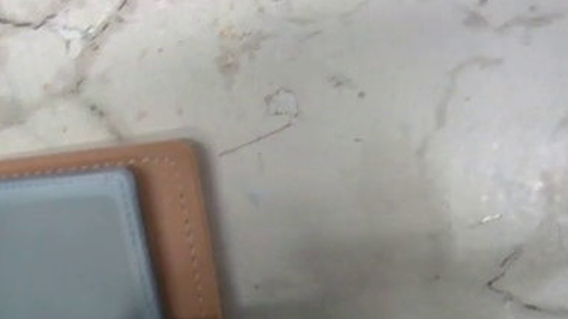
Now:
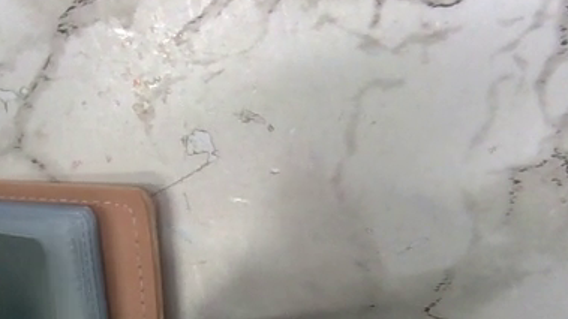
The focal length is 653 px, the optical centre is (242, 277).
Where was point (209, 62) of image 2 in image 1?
[306, 21]
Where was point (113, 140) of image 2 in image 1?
[188, 92]
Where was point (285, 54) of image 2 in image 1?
[388, 22]
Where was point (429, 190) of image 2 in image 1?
[510, 169]
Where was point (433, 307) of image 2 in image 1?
[496, 281]
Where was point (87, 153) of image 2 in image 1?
[156, 104]
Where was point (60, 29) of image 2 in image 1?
out of view
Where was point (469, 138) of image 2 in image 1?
[557, 122]
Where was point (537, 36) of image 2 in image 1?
out of view
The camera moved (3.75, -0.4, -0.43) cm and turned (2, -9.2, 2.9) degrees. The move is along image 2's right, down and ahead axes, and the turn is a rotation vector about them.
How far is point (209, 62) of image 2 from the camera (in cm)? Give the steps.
Same point in image 1: (306, 21)
Lens distortion: small
With the camera's turn undone = (306, 21) rotated by (-2, 9.2, -2.9) degrees = (400, 35)
Disparity in x = 400 − 209 = 191 px
Pixels from centre = 400 − 242 = 158 px
Depth = (focal length × move right − pixels from centre × move ahead) ÷ disparity = (653 × 3.75 − 158 × (-0.43)) ÷ 191 = (2448.75 − (-67.94)) ÷ 191 = 2516.69 ÷ 191 = 13.2 cm
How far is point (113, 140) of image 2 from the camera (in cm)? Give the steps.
Same point in image 1: (188, 92)
Lens distortion: small
With the camera's turn undone = (188, 92) rotated by (-2, 9.2, -2.9) degrees = (284, 117)
Disparity in x = 284 − 113 = 171 px
Pixels from centre = 284 − 242 = 42 px
Depth = (focal length × move right − pixels from centre × move ahead) ÷ disparity = (653 × 3.75 − 42 × (-0.43)) ÷ 171 = (2448.75 − (-18.06)) ÷ 171 = 2466.81 ÷ 171 = 14.4 cm
